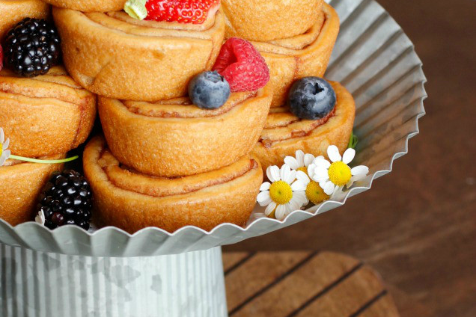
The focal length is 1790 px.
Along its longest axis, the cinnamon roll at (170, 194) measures 6.0cm.
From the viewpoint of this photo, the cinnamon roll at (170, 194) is 65.7cm away.
